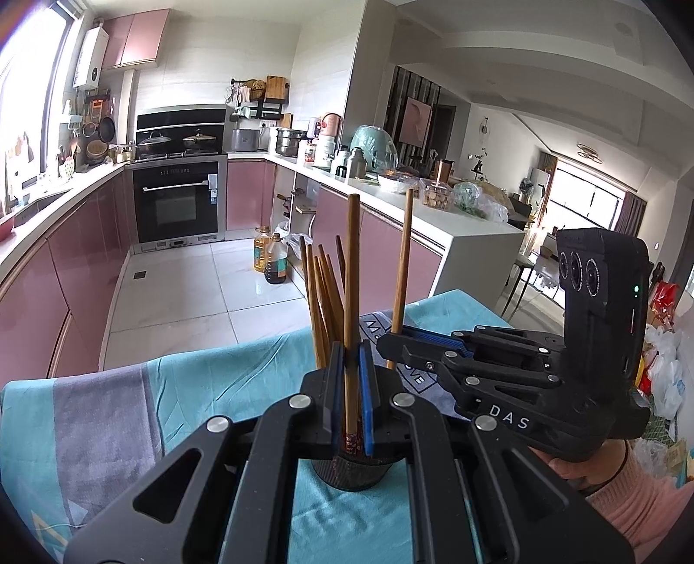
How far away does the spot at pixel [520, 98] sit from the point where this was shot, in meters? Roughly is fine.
2.57 meters.

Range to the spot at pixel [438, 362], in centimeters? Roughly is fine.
15 centimeters.

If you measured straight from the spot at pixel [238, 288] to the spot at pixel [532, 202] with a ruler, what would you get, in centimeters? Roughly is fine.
633 centimeters.

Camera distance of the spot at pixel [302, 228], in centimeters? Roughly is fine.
175 centimeters.

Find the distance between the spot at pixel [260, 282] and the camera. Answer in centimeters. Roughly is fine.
181 centimeters.

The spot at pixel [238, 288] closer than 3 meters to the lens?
Yes.

